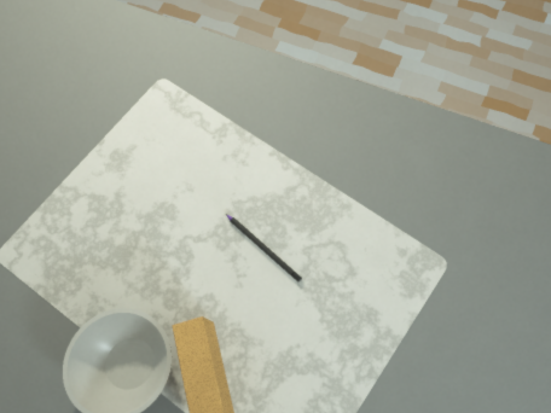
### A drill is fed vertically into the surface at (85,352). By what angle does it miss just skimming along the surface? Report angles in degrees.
34

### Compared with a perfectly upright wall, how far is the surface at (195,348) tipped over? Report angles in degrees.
90

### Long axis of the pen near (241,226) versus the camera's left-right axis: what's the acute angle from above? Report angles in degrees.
43

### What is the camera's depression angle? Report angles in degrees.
70

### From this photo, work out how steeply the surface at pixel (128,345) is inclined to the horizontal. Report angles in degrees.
1

